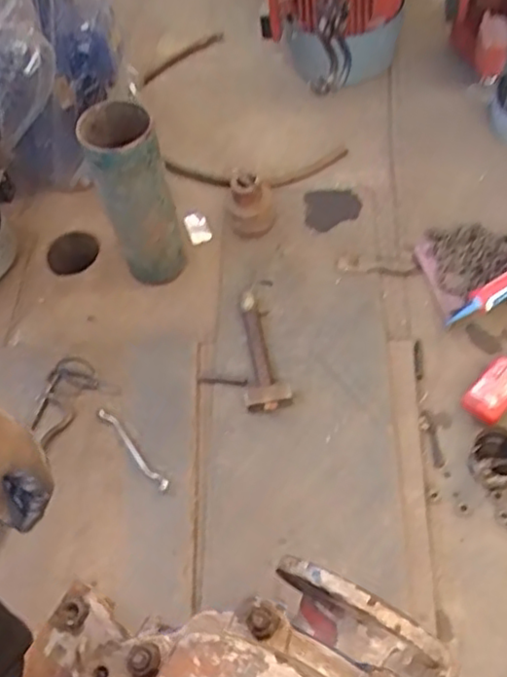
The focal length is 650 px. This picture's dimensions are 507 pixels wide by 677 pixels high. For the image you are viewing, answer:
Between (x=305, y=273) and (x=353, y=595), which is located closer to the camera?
(x=353, y=595)

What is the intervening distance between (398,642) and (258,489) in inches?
26.95

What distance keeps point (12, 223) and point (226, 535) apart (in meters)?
1.03

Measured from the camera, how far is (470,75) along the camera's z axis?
5.541ft

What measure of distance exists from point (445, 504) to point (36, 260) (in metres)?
1.16

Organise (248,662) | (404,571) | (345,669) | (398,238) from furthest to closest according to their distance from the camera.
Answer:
(398,238)
(404,571)
(345,669)
(248,662)

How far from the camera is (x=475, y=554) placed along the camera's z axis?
120.2 centimetres

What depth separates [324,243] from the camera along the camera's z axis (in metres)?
1.61

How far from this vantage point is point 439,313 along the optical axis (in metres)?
1.46

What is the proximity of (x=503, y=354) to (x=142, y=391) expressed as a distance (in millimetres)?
789

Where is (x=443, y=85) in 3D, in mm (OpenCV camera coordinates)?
(509, -676, 1764)

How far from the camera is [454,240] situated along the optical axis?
1551 mm

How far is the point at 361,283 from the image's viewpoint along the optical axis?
152.4 centimetres

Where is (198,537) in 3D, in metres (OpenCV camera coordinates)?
(-0.107, 0.386, 1.262)

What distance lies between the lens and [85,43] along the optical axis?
1484mm

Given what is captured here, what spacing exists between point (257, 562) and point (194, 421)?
33.2 centimetres

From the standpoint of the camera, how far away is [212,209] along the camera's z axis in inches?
65.39

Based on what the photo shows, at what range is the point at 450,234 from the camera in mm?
1559

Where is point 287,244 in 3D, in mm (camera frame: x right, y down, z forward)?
(87, -235, 1659)

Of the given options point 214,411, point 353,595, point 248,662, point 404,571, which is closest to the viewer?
point 248,662

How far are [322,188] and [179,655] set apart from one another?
138.4cm

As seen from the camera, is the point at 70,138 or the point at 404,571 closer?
the point at 404,571
